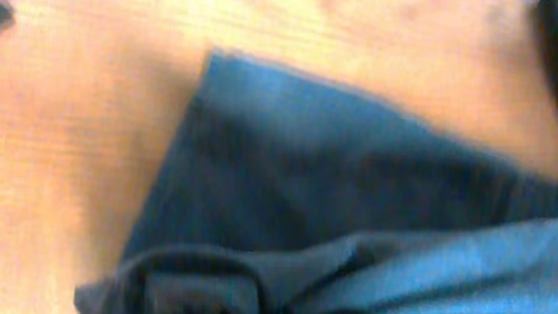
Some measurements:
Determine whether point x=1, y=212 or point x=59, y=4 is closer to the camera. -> Point x=1, y=212 is the nearer one.
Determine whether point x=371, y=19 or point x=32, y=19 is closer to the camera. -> Point x=32, y=19 is the nearer one.
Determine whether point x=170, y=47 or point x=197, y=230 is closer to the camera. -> Point x=197, y=230 is the nearer one.
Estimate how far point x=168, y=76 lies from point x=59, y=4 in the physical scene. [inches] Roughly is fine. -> Around 5 inches.
